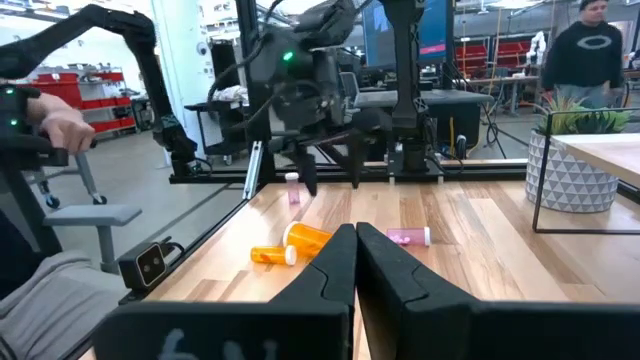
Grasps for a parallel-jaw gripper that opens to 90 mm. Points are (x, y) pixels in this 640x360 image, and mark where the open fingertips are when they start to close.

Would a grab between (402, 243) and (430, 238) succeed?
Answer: No

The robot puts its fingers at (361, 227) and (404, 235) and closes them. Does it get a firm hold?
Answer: No

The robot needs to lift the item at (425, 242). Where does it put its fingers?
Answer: [[386, 235], [434, 244]]

